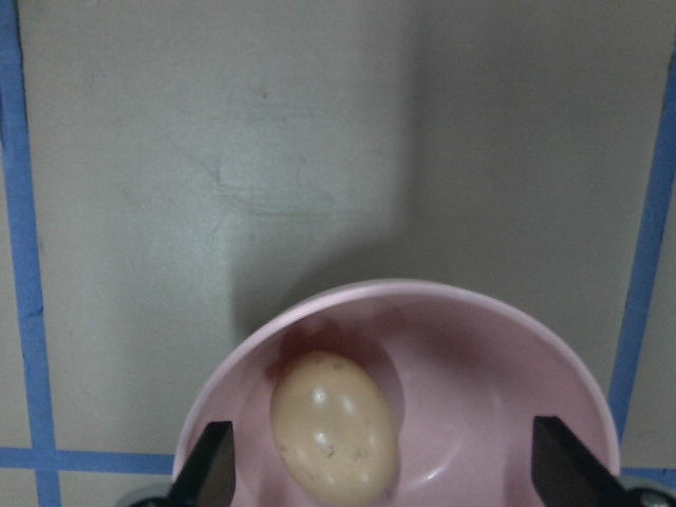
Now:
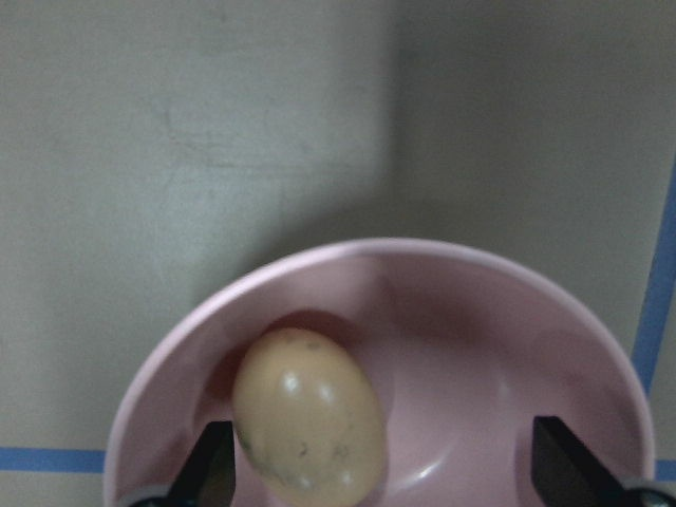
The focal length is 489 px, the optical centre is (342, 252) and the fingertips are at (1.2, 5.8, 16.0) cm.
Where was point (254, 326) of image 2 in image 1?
[290, 350]
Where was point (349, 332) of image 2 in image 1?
[367, 353]
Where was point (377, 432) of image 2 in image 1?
[391, 439]
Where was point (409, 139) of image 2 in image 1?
[417, 192]
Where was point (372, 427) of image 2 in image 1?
[387, 434]
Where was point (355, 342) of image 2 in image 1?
[372, 362]
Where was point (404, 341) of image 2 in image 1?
[414, 362]
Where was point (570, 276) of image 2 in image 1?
[555, 308]
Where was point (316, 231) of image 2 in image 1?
[339, 268]
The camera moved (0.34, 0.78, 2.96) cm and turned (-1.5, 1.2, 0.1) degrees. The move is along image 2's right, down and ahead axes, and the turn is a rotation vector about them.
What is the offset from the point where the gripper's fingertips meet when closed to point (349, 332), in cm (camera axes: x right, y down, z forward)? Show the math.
In image 1: (367, 353)
Lens distortion: small
With the camera's turn undone = (367, 353) rotated by (1.5, -1.2, -0.1) degrees = (357, 340)
Parallax in x = 357 - 349 = 8 px, too small to triangulate
Estimated depth: about 15.9 cm
Right of the camera = (x - centre x) * depth / focal length = (349 - 342) * 15.9 / 489 = 0.2 cm
Down from the camera = (y - centre y) * depth / focal length = (332 - 252) * 15.9 / 489 = 2.6 cm
From the fingertips = (right, down, depth) - fingertips = (0.2, 2.6, 15.9) - (1.2, 5.8, 16.0) = (-1.0, -3.2, -0.1) cm
Is that point where the fingertips would close? no
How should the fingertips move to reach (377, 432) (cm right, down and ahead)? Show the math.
In image 1: (391, 439)
Lens distortion: small
With the camera's turn undone = (391, 439) rotated by (1.5, -1.2, -0.1) degrees = (381, 424)
Parallax in y = 424 - 432 = -8 px, too small to triangulate
Estimated depth: about 14.2 cm
Right of the camera = (x - centre x) * depth / focal length = (377 - 342) * 14.2 / 489 = 1.0 cm
Down from the camera = (y - centre y) * depth / focal length = (432 - 252) * 14.2 / 489 = 5.2 cm
From the fingertips = (right, down, depth) - fingertips = (1.0, 5.2, 14.2) - (1.2, 5.8, 16.0) = (-0.2, -0.6, -1.8) cm
Is that point where the fingertips would close? yes
